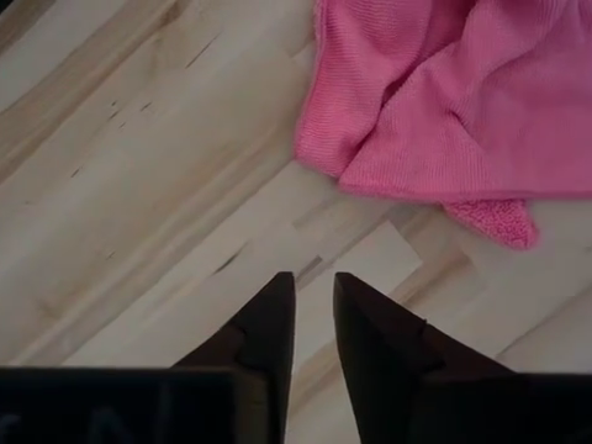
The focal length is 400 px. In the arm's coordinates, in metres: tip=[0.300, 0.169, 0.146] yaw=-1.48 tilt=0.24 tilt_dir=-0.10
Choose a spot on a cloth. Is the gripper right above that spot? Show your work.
Cloth: at (476, 100)
Going straight down, the gripper lands at: (286, 227)
Gap right in the picture ≈ 0.107 m
Gap up in the picture ≈ 0.078 m
Picture right, in the arm's axes = (cos(yaw), sin(yaw)) = (cos(-1.48), sin(-1.48)) = (0.091, -0.996)
Picture up, in the arm's axes = (-sin(yaw), cos(yaw)) = (0.996, 0.091)
Move = gap right × picture right + gap up × picture up = 0.107 × (0.091, -0.996) + 0.078 × (0.996, 0.091) = (0.087, -0.099) m
New position = tip + move = (0.300, 0.169) + (0.087, -0.099) = (0.387, 0.070) m
Length of the move = √(0.087² + (-0.099)²) = 0.132 m
Lined up (within 0.02 m)? 0.132 ≥ 0.02, so no
